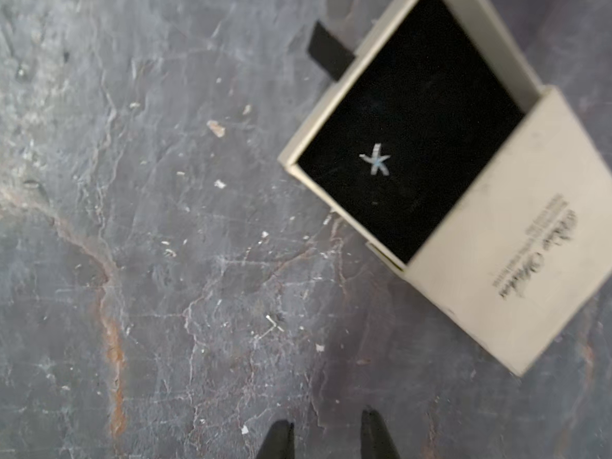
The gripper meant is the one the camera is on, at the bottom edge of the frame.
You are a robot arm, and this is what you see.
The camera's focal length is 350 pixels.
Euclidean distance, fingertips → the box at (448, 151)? 104 mm
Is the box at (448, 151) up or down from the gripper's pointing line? up
